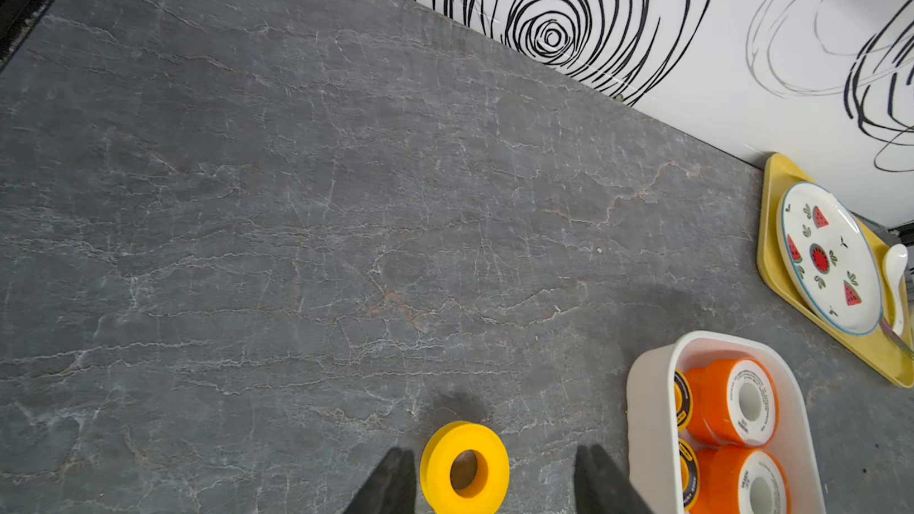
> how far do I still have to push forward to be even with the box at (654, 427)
Approximately 0.142 metres
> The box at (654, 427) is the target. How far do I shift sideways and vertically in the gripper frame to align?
Right: 0.127 metres, then down: 0.162 metres
